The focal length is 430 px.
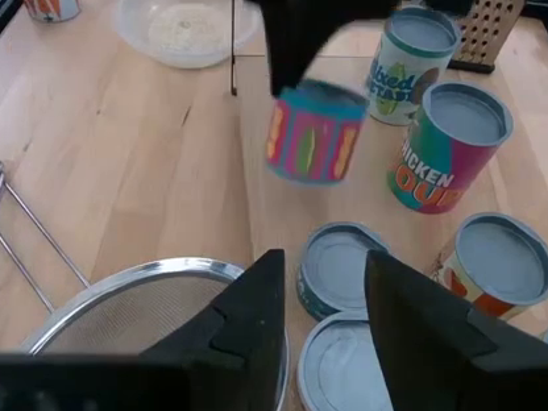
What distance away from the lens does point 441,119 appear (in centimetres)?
30.6

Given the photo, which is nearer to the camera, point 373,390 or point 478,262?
point 373,390

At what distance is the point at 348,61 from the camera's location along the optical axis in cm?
45.4

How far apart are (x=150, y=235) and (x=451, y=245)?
236 millimetres

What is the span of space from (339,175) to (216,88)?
0.780ft

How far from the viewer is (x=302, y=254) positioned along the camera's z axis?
11.34 inches

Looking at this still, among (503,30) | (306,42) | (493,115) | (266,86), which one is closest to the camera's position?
(306,42)

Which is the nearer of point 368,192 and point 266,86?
point 368,192

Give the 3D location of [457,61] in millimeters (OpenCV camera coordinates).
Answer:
(234, -183, 537)

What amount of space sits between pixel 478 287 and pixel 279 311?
0.218m

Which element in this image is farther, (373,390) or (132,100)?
(132,100)

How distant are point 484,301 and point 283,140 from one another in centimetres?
16.4

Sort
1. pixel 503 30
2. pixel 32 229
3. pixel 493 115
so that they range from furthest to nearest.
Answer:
pixel 503 30
pixel 32 229
pixel 493 115

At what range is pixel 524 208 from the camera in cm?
41.6

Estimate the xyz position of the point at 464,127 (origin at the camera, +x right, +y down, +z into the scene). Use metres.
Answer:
(0.137, -0.056, 0.304)

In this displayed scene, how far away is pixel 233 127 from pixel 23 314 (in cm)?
25.1

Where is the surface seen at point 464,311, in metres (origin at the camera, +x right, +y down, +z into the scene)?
(0.032, 0.018, 0.071)

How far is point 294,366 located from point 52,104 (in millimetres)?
359

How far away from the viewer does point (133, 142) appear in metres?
0.422

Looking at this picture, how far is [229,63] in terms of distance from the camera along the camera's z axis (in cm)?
50.7

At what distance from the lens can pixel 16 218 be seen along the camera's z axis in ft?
1.188

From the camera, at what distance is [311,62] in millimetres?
264

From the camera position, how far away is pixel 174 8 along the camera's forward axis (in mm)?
523
